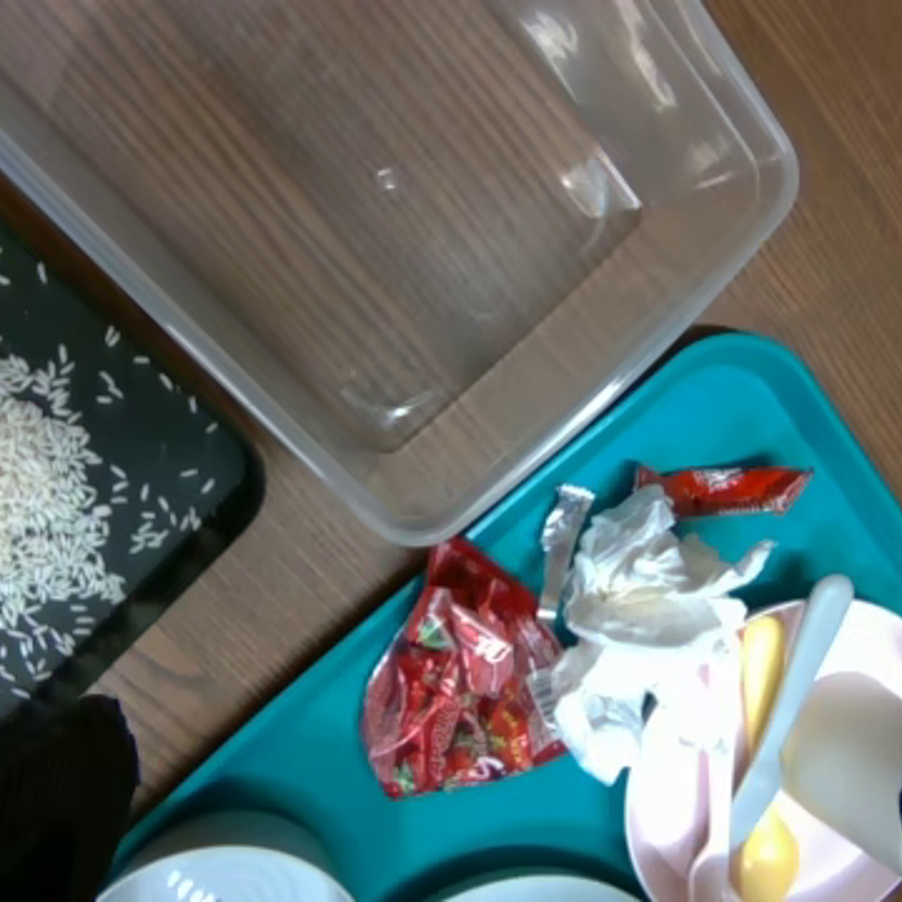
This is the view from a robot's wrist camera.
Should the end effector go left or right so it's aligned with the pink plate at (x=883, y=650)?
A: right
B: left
A

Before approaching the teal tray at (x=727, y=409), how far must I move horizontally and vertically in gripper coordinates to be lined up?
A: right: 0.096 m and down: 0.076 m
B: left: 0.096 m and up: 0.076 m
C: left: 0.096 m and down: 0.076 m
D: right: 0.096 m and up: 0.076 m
A

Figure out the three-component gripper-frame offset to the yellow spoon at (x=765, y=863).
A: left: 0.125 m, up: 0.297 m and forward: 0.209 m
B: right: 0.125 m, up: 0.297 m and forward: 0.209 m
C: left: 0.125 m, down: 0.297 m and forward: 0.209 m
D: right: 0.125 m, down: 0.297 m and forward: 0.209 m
D

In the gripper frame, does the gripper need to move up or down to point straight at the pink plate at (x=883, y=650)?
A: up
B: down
B

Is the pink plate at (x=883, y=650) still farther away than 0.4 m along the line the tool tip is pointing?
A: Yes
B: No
B

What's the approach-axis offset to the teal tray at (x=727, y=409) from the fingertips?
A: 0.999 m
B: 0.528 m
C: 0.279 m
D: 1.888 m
C

